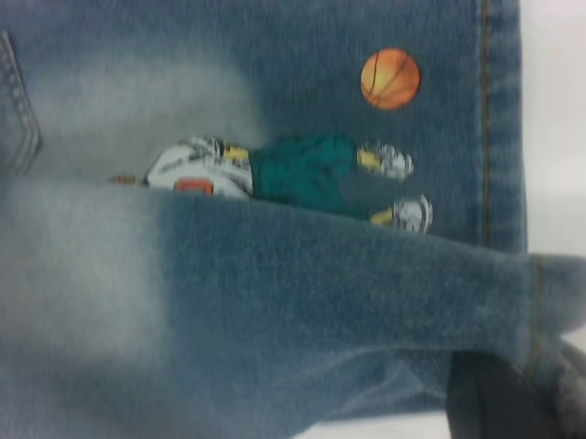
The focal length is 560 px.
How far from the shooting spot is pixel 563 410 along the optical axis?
9.5cm

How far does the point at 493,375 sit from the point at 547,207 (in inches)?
6.92

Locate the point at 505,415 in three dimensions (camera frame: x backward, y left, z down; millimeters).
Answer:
(-91, -35, 31)

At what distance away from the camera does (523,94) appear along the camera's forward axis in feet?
0.86

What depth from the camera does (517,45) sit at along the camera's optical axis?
263 millimetres

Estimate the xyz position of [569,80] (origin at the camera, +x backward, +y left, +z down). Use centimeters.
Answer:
(-25.5, -12.7, -6.5)

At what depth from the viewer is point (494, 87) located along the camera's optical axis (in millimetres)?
267

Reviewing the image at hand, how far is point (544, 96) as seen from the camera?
25.7cm

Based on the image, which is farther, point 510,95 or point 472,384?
point 510,95

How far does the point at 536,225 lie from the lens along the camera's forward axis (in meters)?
0.26

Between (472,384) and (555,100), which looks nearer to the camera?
(472,384)

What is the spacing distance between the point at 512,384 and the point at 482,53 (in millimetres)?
207

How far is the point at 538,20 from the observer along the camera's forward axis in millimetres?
263

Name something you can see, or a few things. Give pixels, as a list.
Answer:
- basketball cartoon (294,174)
- plain leg (275,283)

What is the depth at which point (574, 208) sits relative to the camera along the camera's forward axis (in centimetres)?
25.0

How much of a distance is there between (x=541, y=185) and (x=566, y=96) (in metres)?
0.04

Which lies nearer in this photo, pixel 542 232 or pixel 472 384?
pixel 472 384
